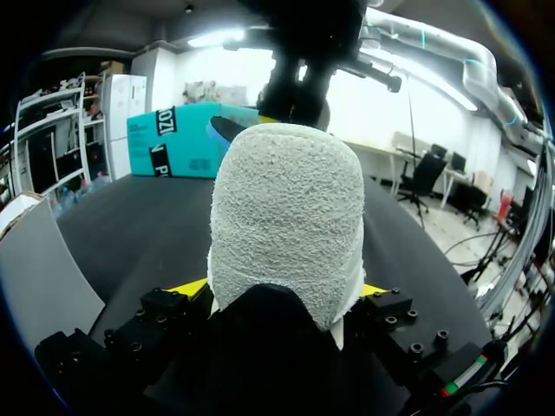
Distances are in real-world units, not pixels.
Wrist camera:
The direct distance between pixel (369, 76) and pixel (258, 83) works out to 323 cm.
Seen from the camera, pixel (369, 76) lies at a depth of 10 cm.
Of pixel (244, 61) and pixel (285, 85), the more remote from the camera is pixel (244, 61).
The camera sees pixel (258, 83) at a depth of 253 cm.
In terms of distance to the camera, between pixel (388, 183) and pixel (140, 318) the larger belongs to pixel (388, 183).
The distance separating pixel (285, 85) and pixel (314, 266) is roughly 13 cm.
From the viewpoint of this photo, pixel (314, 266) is 6 cm away.
